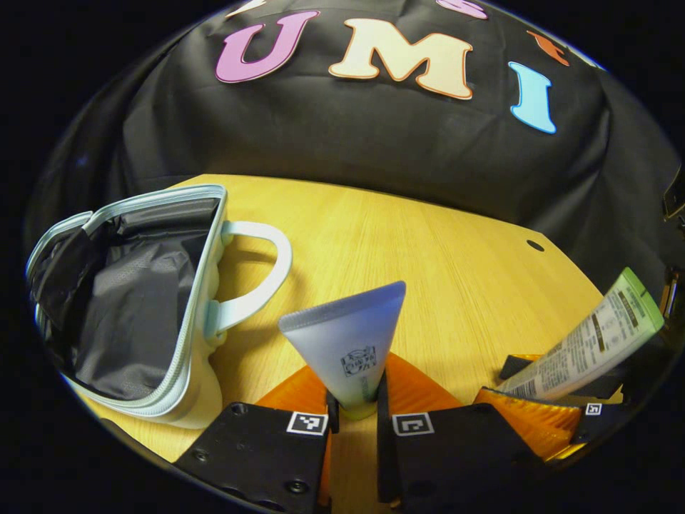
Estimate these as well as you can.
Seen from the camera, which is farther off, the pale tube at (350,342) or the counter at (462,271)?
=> counter
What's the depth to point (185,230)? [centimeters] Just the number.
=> 25.9
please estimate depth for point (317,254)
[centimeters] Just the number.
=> 28.3
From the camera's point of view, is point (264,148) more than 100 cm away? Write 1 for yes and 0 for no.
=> 0
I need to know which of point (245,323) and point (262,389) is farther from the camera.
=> point (245,323)
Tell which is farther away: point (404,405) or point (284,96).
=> point (284,96)
